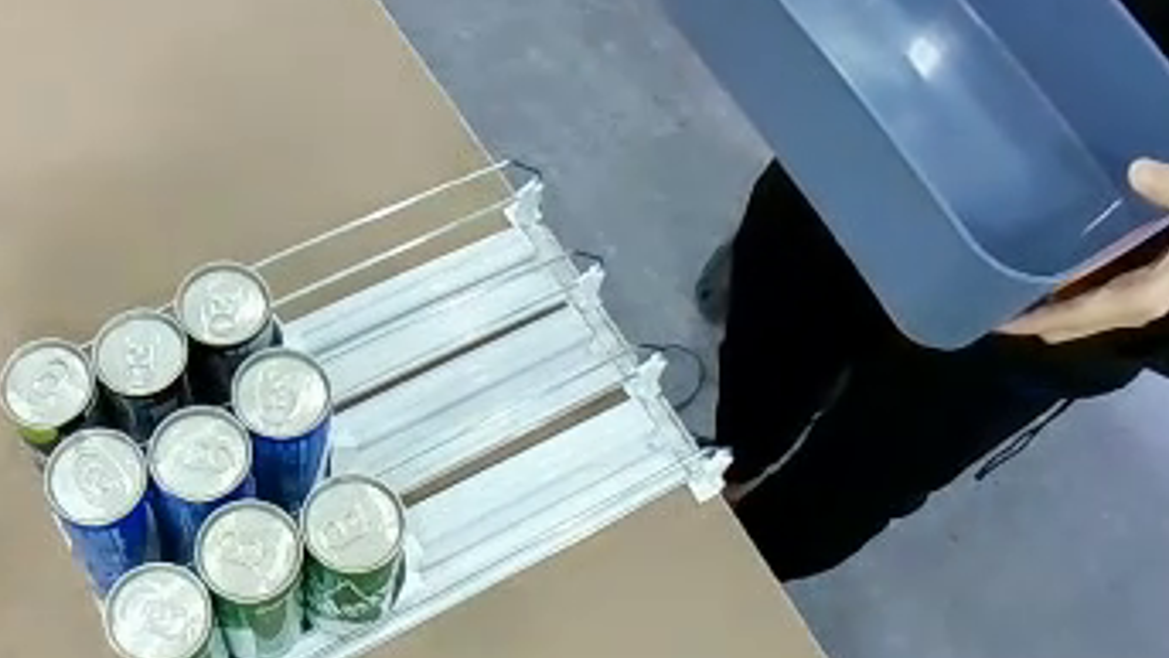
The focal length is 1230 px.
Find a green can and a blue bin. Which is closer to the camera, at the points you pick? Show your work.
Green can: pixel (352, 519), depth ≈ 59.5 cm
Blue bin: pixel (925, 52), depth ≈ 66.4 cm
Depths: 59.5 < 66.4
Closer: green can
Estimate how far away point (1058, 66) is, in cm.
61.8
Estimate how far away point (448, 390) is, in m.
0.78
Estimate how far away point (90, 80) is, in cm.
85.9
